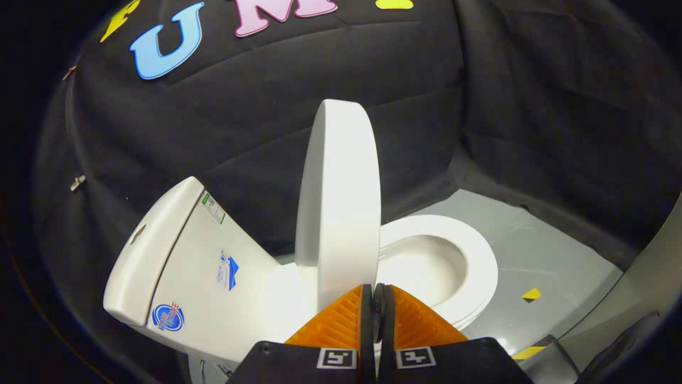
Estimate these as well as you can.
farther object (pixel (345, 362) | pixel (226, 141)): Pixel (226, 141)
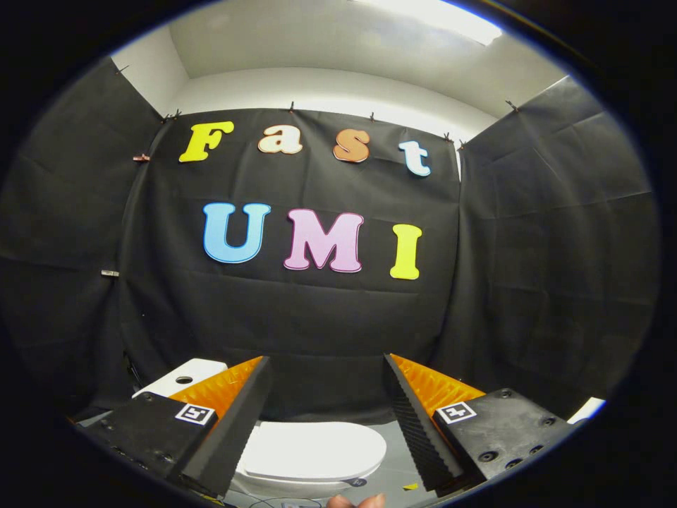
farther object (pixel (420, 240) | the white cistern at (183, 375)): Pixel (420, 240)
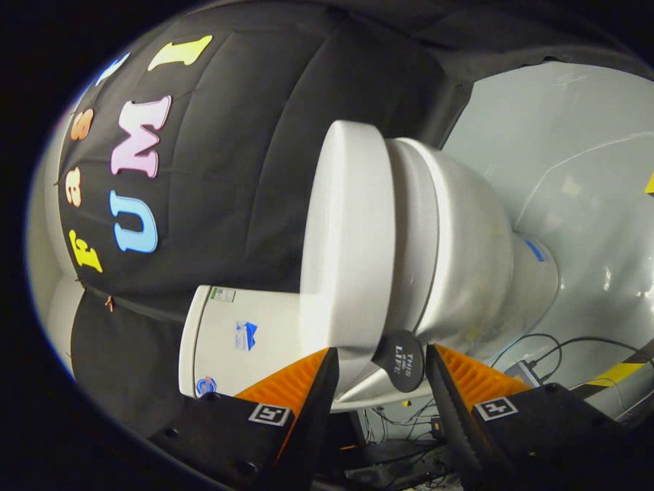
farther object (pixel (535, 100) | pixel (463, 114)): Pixel (463, 114)
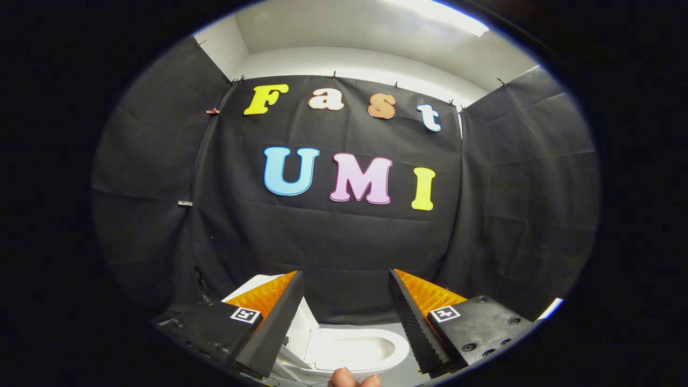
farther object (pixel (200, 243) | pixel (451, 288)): Pixel (451, 288)
